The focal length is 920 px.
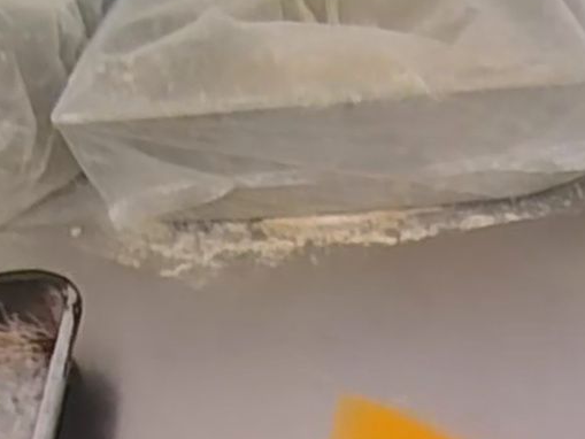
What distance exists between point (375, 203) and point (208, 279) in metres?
0.117

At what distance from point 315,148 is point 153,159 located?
9.7 cm

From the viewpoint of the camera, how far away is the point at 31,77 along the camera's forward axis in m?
0.585

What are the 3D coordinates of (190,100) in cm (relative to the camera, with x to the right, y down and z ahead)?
(-5.6, -6.6, 52.7)

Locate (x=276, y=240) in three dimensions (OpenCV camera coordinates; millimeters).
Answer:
(-9, 14, 580)

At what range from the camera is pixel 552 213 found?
55.9 cm

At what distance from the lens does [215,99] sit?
52.3cm

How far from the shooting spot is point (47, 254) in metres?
0.602

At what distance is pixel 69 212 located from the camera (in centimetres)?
64.6

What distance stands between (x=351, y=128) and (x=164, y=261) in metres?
0.147

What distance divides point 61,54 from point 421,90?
245 millimetres

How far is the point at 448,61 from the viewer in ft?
1.663

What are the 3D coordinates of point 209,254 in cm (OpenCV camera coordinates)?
(-5.0, 2.2, 57.9)

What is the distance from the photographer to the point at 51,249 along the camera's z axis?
608mm

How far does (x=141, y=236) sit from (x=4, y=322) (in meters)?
0.108

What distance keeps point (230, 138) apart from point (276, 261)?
8.0 cm

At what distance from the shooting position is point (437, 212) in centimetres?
57.8

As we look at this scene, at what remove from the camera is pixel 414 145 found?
53.7 centimetres
